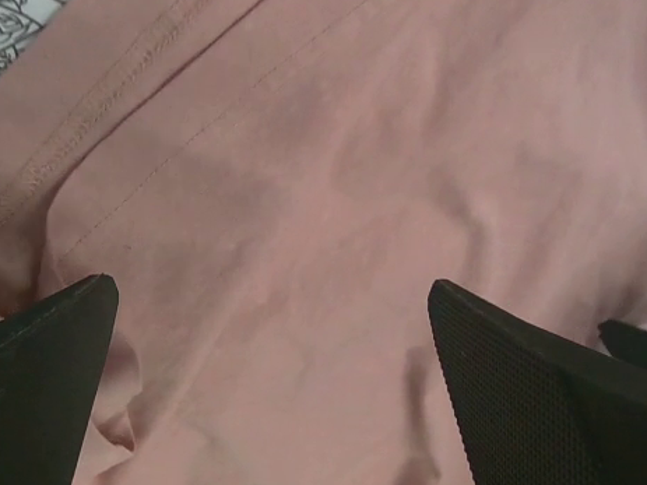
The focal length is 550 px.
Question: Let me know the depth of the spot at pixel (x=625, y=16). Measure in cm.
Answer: 27.4 centimeters.

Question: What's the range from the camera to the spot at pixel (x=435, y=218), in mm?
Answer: 265 millimeters.

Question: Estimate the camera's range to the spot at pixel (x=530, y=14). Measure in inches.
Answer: 9.1 inches.

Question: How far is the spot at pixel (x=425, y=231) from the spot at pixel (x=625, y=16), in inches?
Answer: 5.7 inches.

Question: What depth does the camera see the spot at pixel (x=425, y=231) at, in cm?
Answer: 26.5 centimeters.

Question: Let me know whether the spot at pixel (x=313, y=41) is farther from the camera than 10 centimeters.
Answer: Yes.

